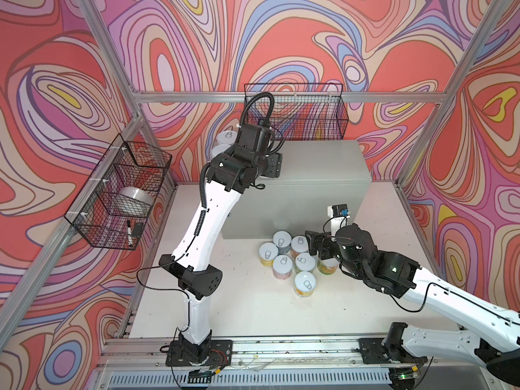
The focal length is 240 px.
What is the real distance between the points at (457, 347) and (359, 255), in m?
0.296
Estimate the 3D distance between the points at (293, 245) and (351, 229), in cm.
44.3
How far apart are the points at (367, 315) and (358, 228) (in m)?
0.486
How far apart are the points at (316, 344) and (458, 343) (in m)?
0.404
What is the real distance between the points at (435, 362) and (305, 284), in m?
0.454
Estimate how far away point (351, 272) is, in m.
0.541
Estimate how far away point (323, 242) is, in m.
0.604
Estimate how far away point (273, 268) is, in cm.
88.1
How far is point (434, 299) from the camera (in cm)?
44.8
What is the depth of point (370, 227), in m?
1.071
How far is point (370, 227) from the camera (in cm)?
107.1
